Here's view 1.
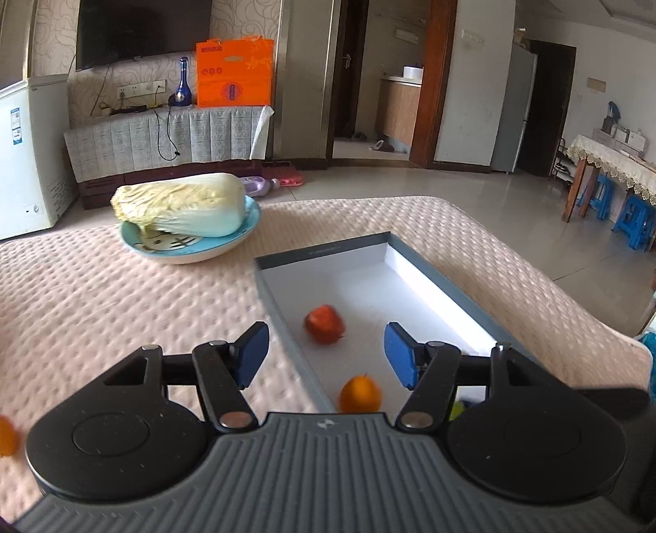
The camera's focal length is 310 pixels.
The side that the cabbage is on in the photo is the left.
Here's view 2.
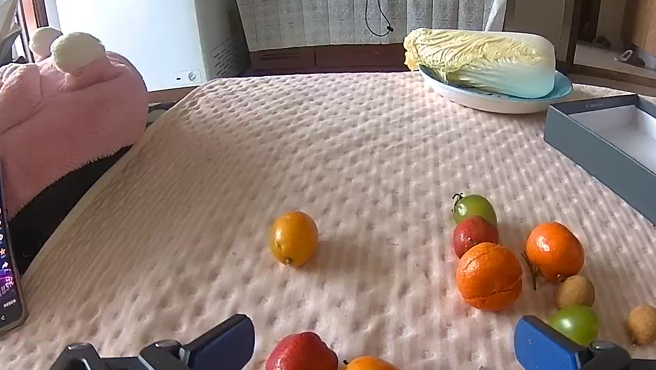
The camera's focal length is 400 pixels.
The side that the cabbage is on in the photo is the right.
